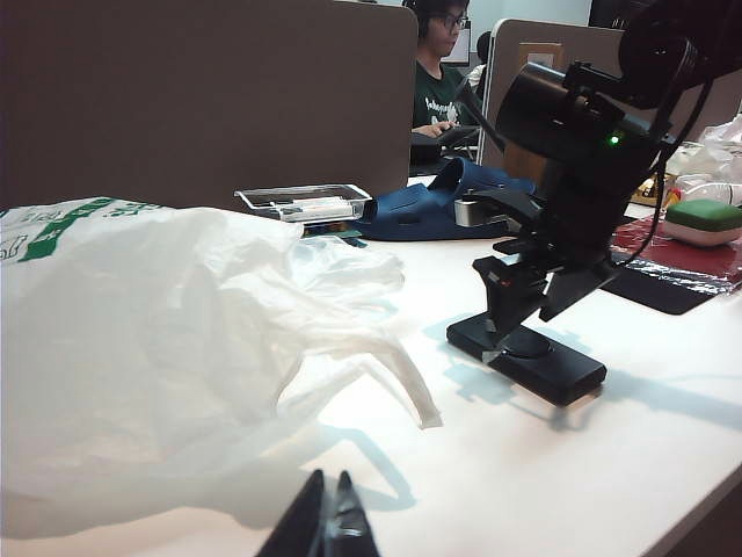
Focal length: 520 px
On which side of the power bank at 532,359, left or right as the camera sees it, should a brace go so it doesn't tip when the gripper pushes it sideways? Right.
Which side of the frame should the arm head for if it wants to avoid the bag at 151,338: right or left? Right.
If the image were rotated a full 360 degrees, which side would the bag at 151,338 be on, right or left? Left.
